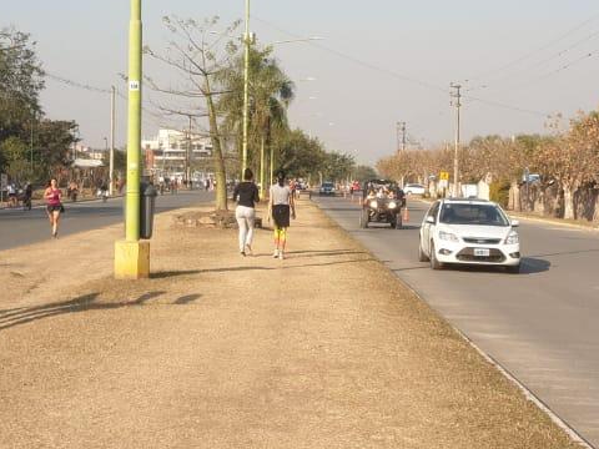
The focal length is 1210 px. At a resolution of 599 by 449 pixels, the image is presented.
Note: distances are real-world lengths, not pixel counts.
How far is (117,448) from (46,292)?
30.1ft

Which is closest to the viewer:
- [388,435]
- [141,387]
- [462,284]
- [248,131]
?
[388,435]

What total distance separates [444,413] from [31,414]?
2.73 meters

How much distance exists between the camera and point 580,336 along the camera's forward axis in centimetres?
1386

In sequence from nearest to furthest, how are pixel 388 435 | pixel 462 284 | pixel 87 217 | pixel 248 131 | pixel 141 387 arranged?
pixel 388 435
pixel 141 387
pixel 462 284
pixel 248 131
pixel 87 217

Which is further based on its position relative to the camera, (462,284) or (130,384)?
(462,284)

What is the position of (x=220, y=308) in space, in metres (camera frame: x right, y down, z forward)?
(-0.94, 1.00, 14.37)

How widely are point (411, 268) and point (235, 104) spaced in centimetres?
2481

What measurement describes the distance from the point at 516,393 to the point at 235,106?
3903 cm

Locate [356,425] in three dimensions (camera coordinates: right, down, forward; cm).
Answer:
(36, 129, 773)

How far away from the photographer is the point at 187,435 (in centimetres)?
727

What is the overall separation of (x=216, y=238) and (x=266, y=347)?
2085cm

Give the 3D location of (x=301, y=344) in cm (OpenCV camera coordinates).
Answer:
(2, 114, 1145)

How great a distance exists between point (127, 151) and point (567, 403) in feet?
29.4

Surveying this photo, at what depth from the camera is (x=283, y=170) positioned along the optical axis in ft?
88.7

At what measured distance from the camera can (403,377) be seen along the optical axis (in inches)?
380

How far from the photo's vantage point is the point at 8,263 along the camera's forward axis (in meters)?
21.1

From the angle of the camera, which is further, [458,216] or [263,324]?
[458,216]

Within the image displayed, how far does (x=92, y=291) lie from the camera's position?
617 inches

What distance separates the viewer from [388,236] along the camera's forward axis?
1529 inches

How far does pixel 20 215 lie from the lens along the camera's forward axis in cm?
5524

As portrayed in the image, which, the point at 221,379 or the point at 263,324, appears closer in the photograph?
the point at 221,379

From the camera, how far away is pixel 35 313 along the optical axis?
13299 mm
